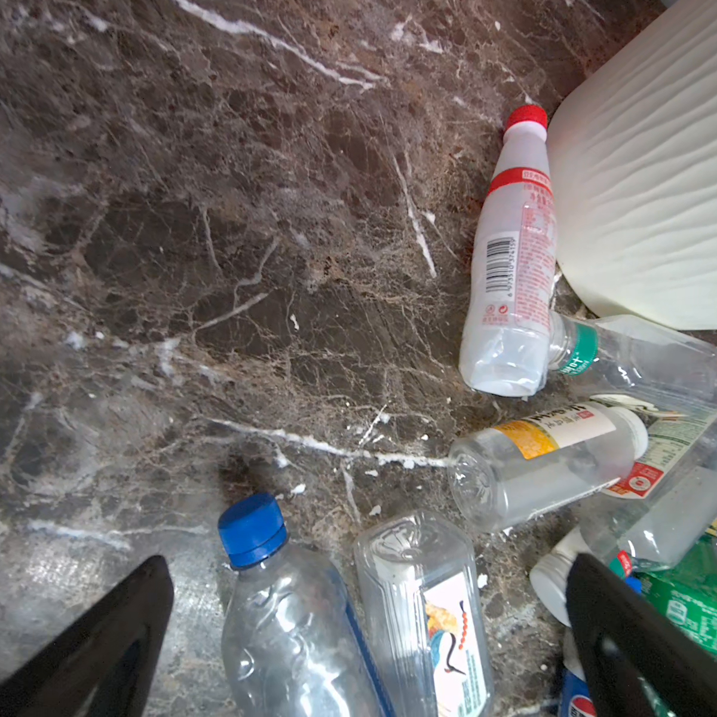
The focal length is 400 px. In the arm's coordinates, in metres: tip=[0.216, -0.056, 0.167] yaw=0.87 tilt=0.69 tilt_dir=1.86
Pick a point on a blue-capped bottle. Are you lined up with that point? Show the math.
Blue-capped bottle: at (295, 653)
Where the gripper would land if lowered straight down: (258, 464)
Gap right in the picture ~ 0.006 m
Gap up in the picture ~ -0.067 m
Picture right, in the arm's axes = (cos(yaw), sin(yaw)) = (cos(0.87), sin(0.87)) = (0.645, 0.764)
Picture up, in the arm's axes = (-sin(yaw), cos(yaw)) = (-0.764, 0.645)
Move = gap right * picture right + gap up * picture up = 0.006 * (0.645, 0.764) + (-0.067) * (-0.764, 0.645) = (0.055, -0.039) m
Target = tip + move = (0.216, -0.056) + (0.055, -0.039) = (0.271, -0.095) m
Length of the move = sqrt(0.055**2 + (-0.039)**2) = 0.067 m
Lined up (within 0.02 m)? 0.067 >= 0.02, so no
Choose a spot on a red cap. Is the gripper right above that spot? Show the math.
Red cap: at (530, 113)
Where the gripper would land if lowered straight down: (258, 464)
Gap right in the picture ~ 0.189 m
Gap up in the picture ~ 0.234 m
Picture right, in the arm's axes = (cos(yaw), sin(yaw)) = (cos(0.87), sin(0.87)) = (0.645, 0.764)
Picture up, in the arm's axes = (-sin(yaw), cos(yaw)) = (-0.764, 0.645)
Move = gap right * picture right + gap up * picture up = 0.189 * (0.645, 0.764) + 0.234 * (-0.764, 0.645) = (-0.057, 0.295) m
Target = tip + move = (0.216, -0.056) + (-0.057, 0.295) = (0.159, 0.239) m
Length of the move = sqrt((-0.057)**2 + 0.295**2) = 0.300 m
Lined up (within 0.02 m)? 0.300 >= 0.02, so no
